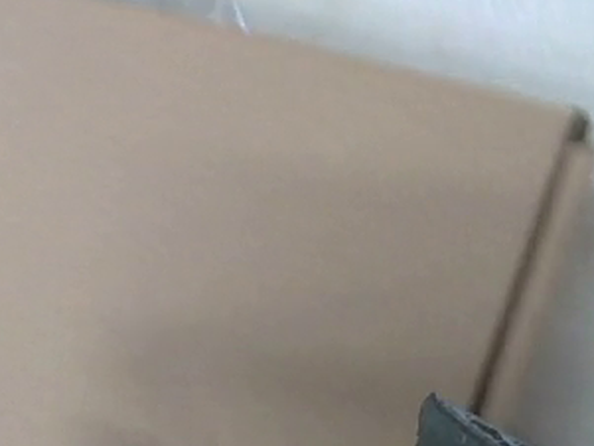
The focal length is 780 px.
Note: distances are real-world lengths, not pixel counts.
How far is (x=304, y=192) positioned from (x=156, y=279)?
0.042m

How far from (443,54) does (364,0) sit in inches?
1.40

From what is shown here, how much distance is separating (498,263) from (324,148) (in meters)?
0.047

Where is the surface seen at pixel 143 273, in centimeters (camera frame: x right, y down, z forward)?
(-3.9, 1.2, 19.2)

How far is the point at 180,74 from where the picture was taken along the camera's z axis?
0.193 meters

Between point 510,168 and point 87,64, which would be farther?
point 87,64

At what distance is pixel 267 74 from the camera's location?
7.47 inches

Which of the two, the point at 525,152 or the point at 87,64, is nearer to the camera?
the point at 525,152

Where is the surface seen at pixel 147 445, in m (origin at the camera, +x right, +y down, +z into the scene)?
(-0.038, 0.056, 0.188)

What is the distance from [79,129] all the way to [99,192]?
0.056 ft

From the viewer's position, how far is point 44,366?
195 millimetres

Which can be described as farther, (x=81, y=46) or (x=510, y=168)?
(x=81, y=46)

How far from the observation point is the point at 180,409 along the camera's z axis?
0.615 ft

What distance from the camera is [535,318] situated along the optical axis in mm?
178

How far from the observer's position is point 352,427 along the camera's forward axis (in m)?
0.178

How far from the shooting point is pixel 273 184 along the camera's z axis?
0.615ft

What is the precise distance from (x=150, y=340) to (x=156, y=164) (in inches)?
1.72

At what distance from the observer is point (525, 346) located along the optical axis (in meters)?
0.177

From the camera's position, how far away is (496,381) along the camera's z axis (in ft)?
0.575

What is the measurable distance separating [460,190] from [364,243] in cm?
2.4

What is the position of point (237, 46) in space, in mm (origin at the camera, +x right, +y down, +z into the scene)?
(-15, -42, 192)
